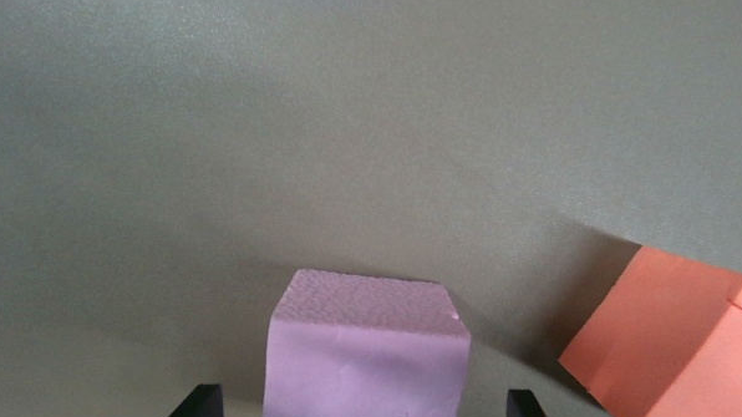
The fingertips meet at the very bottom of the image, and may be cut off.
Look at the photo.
In 3D, how far are the fingertips from the pink block at <361, 405>? 26 mm
What's the move from fingertips to the orange block at <691, 362>, per gripper axis? 102 mm to the right / 23 mm up / 14 mm back
